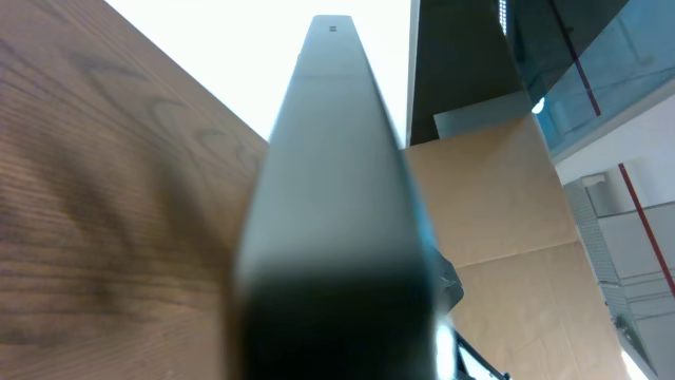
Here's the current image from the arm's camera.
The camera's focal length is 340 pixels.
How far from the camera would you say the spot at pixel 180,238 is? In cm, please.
42.0

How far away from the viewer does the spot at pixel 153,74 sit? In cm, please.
44.9

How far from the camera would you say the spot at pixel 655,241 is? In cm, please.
287.1

